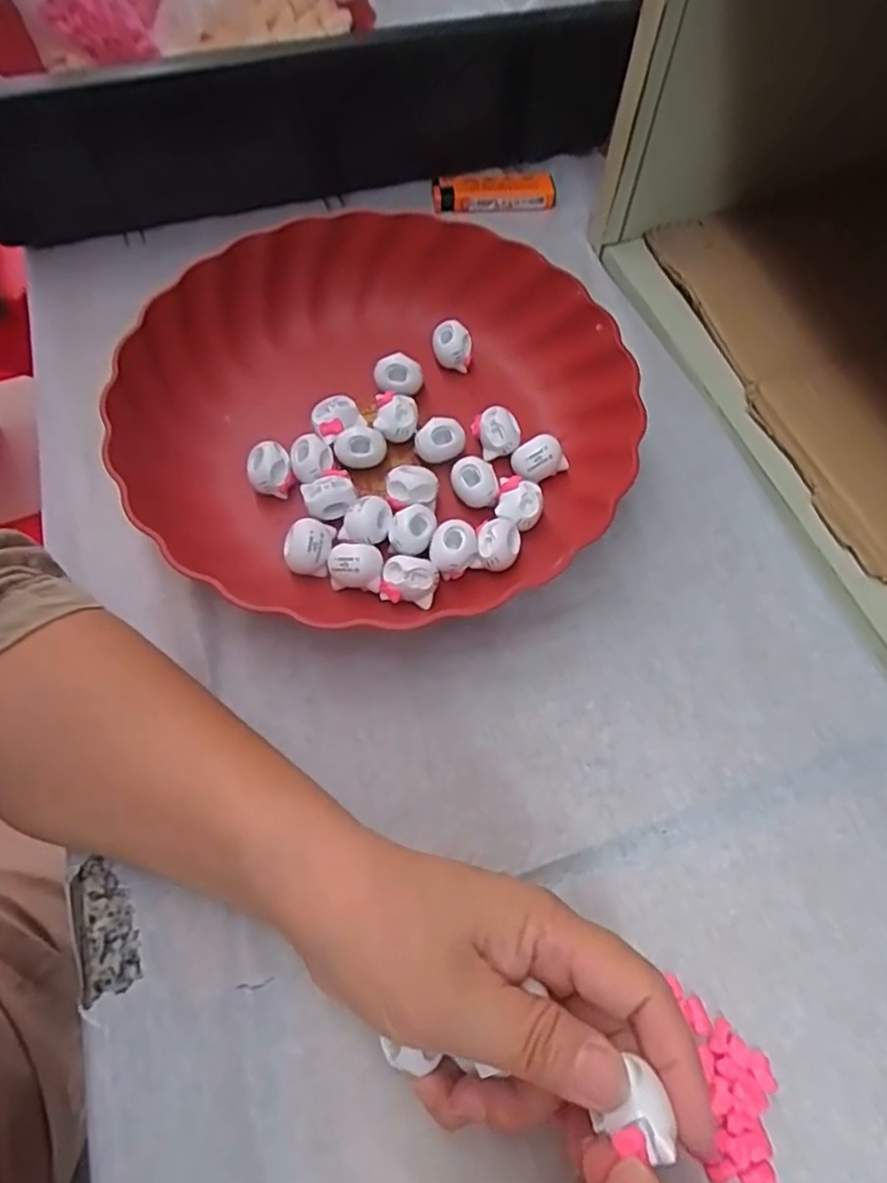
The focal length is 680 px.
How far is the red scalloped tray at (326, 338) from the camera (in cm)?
34.8
